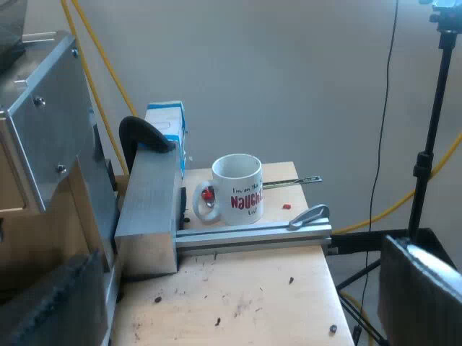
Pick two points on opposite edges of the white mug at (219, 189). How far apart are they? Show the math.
Actual size ≈ 11.0 cm
Edges: (195, 189), (262, 189)
Size in the image = 262 - 195 = 67 px
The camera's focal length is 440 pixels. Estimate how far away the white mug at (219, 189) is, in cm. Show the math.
Distance from the camera = focal length × actual size / size in the image = 440 × 11.0 / 67 = 72.2 cm
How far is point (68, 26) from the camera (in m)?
1.21
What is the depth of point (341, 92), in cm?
134.6
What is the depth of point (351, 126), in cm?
141.1
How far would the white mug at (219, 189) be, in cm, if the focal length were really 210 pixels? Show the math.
Distance from the camera = focal length × actual size / size in the image = 210 × 11.0 / 67 = 34.5 cm
